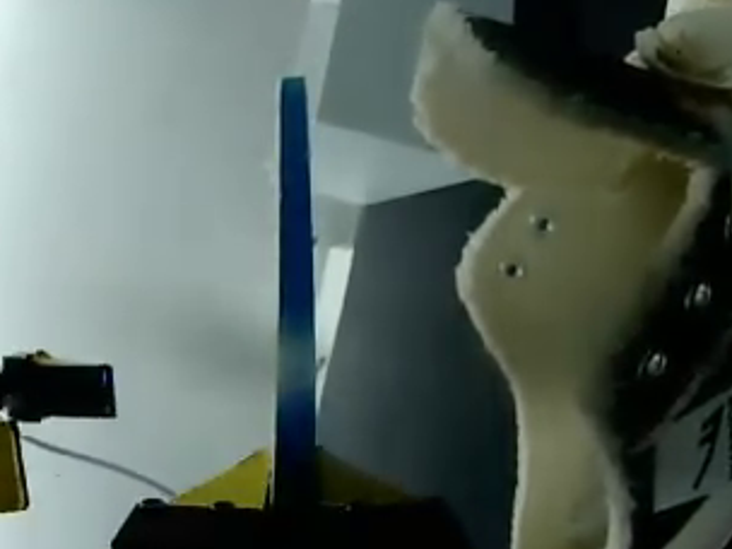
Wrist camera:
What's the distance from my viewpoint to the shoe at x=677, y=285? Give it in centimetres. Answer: Roughly 9.5 cm from the viewpoint.
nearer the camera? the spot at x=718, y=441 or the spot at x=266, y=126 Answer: It's the spot at x=718, y=441.
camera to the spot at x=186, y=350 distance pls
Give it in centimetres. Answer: Around 150.7 cm.
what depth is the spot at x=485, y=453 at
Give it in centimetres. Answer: Roughly 30.7 cm.
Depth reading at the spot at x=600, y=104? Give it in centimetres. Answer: Close to 8.2 cm.
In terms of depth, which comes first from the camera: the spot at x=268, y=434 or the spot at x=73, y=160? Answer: Closer: the spot at x=73, y=160
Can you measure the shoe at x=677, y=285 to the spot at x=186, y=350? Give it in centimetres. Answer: ~156.2 cm
